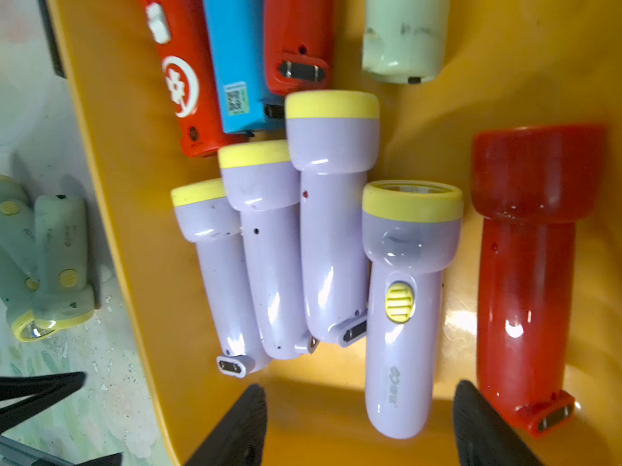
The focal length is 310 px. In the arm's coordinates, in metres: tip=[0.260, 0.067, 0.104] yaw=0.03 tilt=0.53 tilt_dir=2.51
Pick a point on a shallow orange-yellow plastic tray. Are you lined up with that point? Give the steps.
Shallow orange-yellow plastic tray: pixel (563, 33)
Going straight down, the gripper lands at: (400, 322)
Gap right in the picture ≈ 0.059 m
Gap up in the picture ≈ 0.119 m
Picture right, in the arm's axes = (cos(yaw), sin(yaw)) = (cos(0.03), sin(0.03)) = (1.000, 0.030)
Picture up, in the arm's axes = (-sin(yaw), cos(yaw)) = (-0.030, 1.000)
Move = gap right × picture right + gap up × picture up = 0.059 × (1.000, 0.030) + 0.119 × (-0.030, 1.000) = (0.055, 0.121) m
New position = tip + move = (0.260, 0.067) + (0.055, 0.121) = (0.315, 0.188) m
Length of the move = √(0.055² + 0.121²) = 0.133 m
Lined up (within 0.02 m)? 0.133 ≥ 0.02, so no
